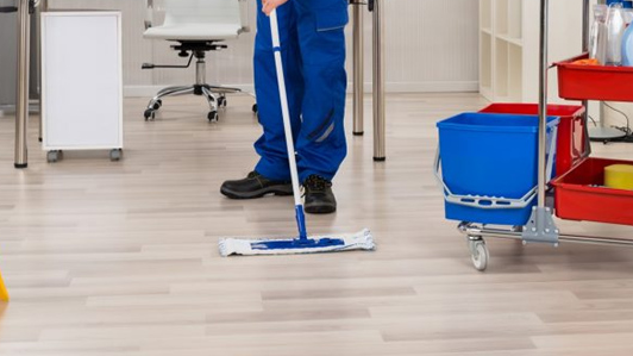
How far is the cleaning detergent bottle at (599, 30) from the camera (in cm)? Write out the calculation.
Edge pixels: (600, 4), (599, 64)
Actual size ≈ 15.2 cm
Size in pixels = sqrt((600 - 599)^2 + (64 - 4)^2) = 60 px
Focal length ≈ 1200 px
Depth = focal length * actual size / size in pixels = 1200 * 15.2 / 60 = 304.0 cm
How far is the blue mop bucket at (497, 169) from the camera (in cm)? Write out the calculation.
Edge pixels: (435, 165), (554, 165)
Actual size ≈ 29.2 cm
Size in pixels = 554 - 435 = 119 px
Depth = focal length * actual size / size in pixels = 1200 * 29.2 / 119 = 294.5 cm
